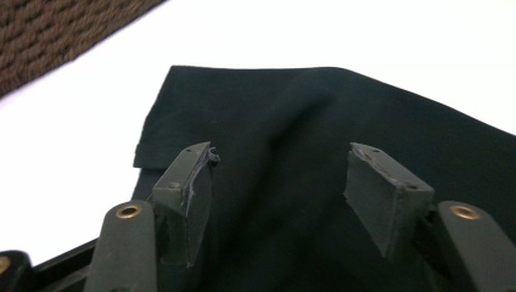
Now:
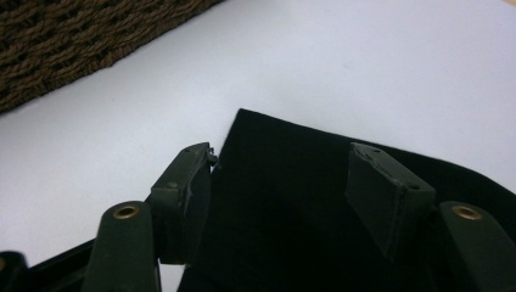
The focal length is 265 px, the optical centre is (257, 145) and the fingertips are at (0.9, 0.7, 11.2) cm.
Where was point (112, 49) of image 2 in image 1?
[73, 45]
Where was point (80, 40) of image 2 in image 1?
[45, 38]
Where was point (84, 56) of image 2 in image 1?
[50, 51]
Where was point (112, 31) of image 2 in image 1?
[71, 29]
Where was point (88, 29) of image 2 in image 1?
[50, 29]
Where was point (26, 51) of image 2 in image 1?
[1, 47]
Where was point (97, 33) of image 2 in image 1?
[58, 32]
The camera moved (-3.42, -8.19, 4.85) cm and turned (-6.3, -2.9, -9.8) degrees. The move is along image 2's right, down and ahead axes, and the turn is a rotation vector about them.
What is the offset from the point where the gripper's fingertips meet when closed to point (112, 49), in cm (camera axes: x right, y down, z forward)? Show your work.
Same point in image 1: (73, 45)
Lens distortion: small
Without the rotation = (73, 45) rotated by (6.3, 2.9, 9.8) degrees = (105, -16)
Shift in y = -16 - 49 = -65 px
Pixels from centre = -16 - 145 = -161 px
Depth = (focal length * move down - pixels from centre * move ahead) / shift = (265 * (-8.19) - (-161) * 4.85) / (-65) = (-2170.35 - (-780.85)) / (-65) = -1389.5 / (-65) = 21.4 cm
Right of the camera = (x - centre x) * depth / focal length = (112 - 257) * 21.4 / 265 = -11.7 cm
Down from the camera = (y - centre y) * depth / focal length = (49 - 145) * 21.4 / 265 = -7.8 cm
Offset = (right, down, depth) - fingertips = (-11.7, -7.8, 21.4) - (0.9, 0.7, 11.2) = (-12.6, -8.5, 10.2) cm
Between the fingers? no
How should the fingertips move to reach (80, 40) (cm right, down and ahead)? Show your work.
Same point in image 1: (45, 38)
Lens distortion: small
Without the rotation = (45, 38) rotated by (6.3, 2.9, 9.8) degrees = (78, -28)
Shift in y = -28 - 40 = -68 px
Pixels from centre = -28 - 145 = -173 px
Depth = (focal length * move down - pixels from centre * move ahead) / shift = (265 * (-8.19) - (-173) * 4.85) / (-68) = (-2170.35 - (-839.05)) / (-68) = -1331.3 / (-68) = 19.6 cm
Right of the camera = (x - centre x) * depth / focal length = (80 - 257) * 19.6 / 265 = -13.1 cm
Down from the camera = (y - centre y) * depth / focal length = (40 - 145) * 19.6 / 265 = -7.8 cm
Offset = (right, down, depth) - fingertips = (-13.1, -7.8, 19.6) - (0.9, 0.7, 11.2) = (-14.0, -8.5, 8.4) cm
Between the fingers? no
